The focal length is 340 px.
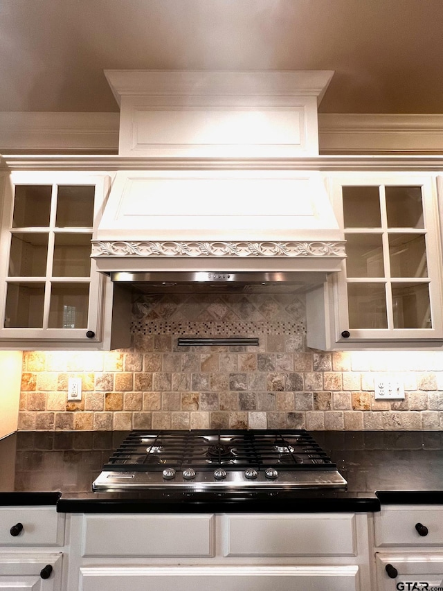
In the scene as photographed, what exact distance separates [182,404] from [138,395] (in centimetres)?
24

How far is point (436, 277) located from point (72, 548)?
6.01ft

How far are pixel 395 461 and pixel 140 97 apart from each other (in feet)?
6.78

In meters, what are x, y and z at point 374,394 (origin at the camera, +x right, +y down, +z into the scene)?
(0.83, 0.54, 1.84)

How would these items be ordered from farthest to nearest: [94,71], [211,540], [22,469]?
[94,71]
[22,469]
[211,540]

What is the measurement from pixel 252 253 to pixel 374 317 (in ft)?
2.15

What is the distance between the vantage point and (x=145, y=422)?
5.94ft

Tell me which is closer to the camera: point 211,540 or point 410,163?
point 211,540

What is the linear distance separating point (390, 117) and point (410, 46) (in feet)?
1.50

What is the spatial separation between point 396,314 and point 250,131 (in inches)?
43.8

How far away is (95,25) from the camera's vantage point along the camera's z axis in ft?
4.60

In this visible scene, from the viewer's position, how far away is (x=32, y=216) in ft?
5.23

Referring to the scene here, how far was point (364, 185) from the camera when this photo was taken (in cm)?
159

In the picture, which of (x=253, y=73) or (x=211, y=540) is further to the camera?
(x=253, y=73)

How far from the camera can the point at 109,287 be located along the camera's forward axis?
1547 mm

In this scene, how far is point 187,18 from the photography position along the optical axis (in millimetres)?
1358

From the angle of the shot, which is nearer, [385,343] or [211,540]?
[211,540]

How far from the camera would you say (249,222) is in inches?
55.0

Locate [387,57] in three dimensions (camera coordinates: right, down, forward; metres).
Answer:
(0.77, -1.10, 1.56)

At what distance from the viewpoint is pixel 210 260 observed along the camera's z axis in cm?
136

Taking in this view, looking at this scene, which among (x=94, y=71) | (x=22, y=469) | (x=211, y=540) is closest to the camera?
(x=211, y=540)

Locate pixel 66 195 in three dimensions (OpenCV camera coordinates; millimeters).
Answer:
(-737, -478, 1602)

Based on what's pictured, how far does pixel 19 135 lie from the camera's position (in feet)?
6.35
